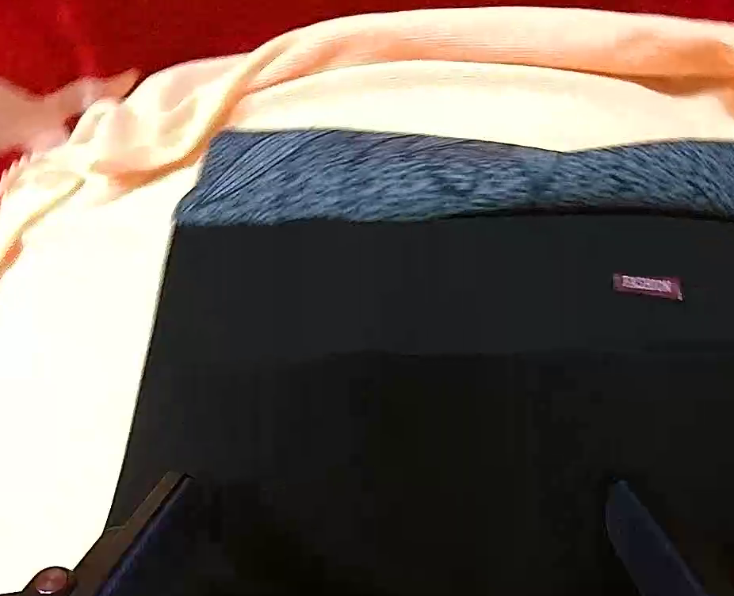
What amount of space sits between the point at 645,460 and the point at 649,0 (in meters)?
0.193

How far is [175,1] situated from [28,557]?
259 millimetres

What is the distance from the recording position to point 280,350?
0.132m

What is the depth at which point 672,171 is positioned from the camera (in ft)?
0.417

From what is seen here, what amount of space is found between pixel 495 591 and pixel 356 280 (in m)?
0.088

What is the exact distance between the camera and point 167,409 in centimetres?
13.4

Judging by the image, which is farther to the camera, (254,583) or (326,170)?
(326,170)

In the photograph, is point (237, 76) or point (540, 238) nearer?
point (540, 238)

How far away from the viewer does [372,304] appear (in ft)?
0.428

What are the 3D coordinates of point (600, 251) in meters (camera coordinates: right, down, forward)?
(0.063, -0.013, 0.122)

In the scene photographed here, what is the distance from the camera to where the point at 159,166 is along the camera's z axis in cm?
19.7

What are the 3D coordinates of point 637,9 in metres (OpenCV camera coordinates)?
(0.116, -0.131, 0.164)

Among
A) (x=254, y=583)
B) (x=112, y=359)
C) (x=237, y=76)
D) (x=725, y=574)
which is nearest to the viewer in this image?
(x=725, y=574)

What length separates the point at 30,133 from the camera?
0.237 meters

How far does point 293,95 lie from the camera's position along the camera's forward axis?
19.2 cm

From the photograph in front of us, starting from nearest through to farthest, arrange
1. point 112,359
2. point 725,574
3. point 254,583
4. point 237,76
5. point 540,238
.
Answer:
point 725,574 → point 254,583 → point 540,238 → point 112,359 → point 237,76

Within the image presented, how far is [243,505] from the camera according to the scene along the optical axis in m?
0.115

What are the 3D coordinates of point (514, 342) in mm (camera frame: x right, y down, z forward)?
(37, 11, 117)

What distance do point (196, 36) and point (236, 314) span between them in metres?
0.163

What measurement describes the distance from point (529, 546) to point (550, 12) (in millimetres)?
192

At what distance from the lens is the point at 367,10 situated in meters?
0.196

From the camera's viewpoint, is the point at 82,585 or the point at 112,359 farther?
the point at 112,359

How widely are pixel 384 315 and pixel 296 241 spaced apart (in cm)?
3.7
